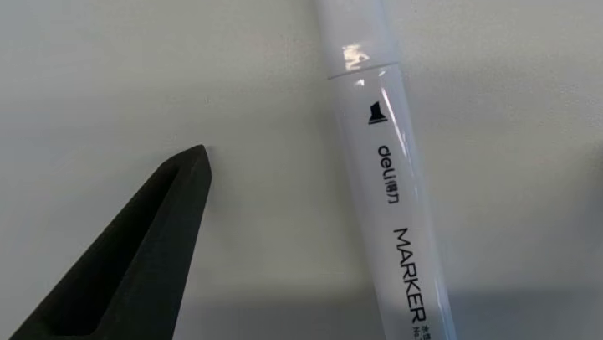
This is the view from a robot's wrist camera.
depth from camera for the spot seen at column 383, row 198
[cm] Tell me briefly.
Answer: Approximately 11.2 centimeters.
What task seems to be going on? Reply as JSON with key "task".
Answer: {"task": "reaching for a marker"}
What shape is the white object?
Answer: It is long and thin, like a rounded stick.
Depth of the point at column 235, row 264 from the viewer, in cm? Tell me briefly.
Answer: It's roughly 13.4 centimeters from the lens.
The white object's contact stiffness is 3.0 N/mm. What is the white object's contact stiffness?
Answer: Its contact stiffness is 3.0 N/mm.
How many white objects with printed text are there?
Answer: Just one
